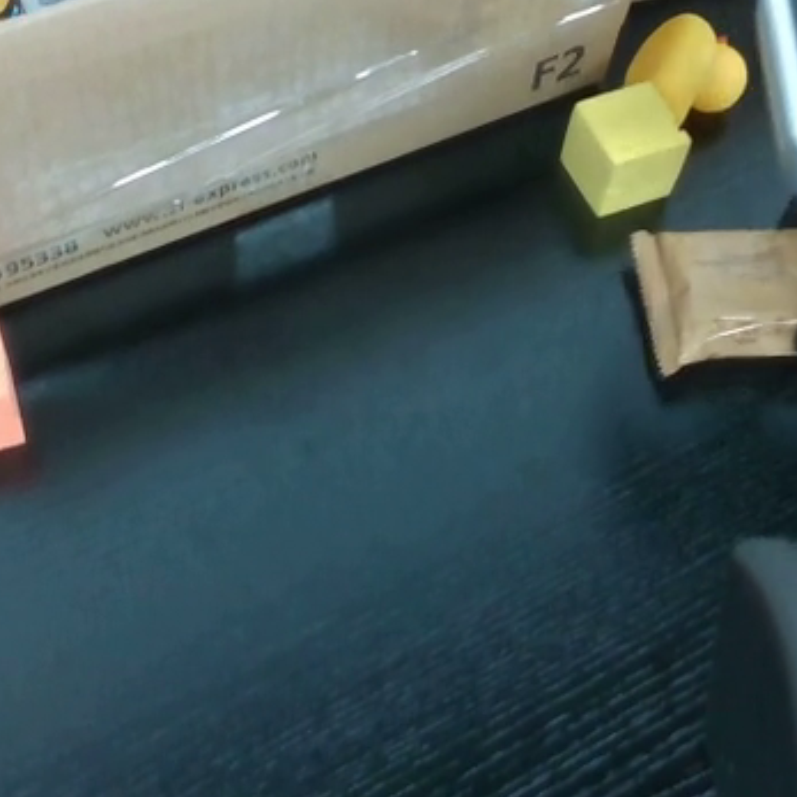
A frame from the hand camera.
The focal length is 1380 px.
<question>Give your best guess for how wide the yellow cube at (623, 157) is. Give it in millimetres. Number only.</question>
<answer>50</answer>
